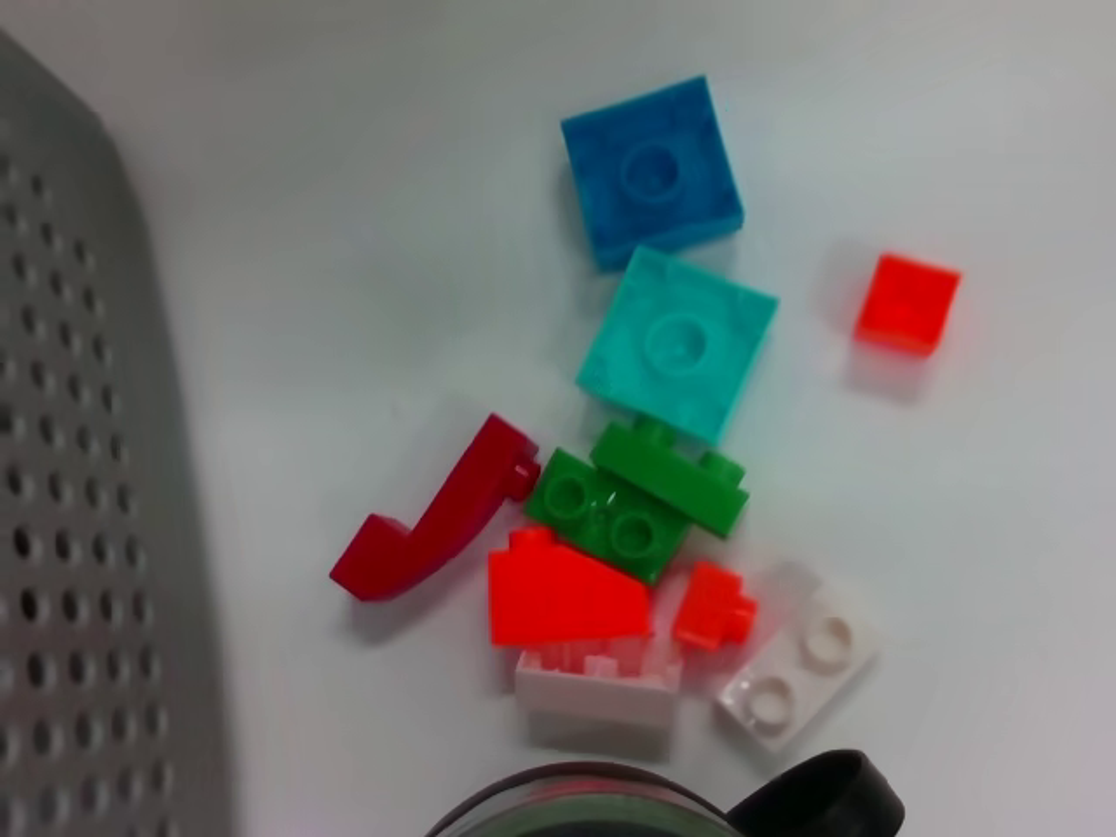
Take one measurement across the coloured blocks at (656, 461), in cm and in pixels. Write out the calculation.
Physical span: about 3.1 cm
Opposite edges: (603, 432), (742, 508)
Span in pixels = sqrt((742 - 603)^2 + (508 - 432)^2) = 158 px
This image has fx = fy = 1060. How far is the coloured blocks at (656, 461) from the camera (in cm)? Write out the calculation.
Depth = focal length * physical span / span in pixels = 1060 * 3.1 / 158 = 20.8 cm
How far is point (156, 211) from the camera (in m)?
0.25
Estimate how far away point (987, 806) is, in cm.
20.3
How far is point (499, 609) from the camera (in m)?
0.21
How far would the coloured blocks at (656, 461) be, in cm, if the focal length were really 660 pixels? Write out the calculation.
Depth = focal length * physical span / span in pixels = 660 * 3.1 / 158 = 12.9 cm
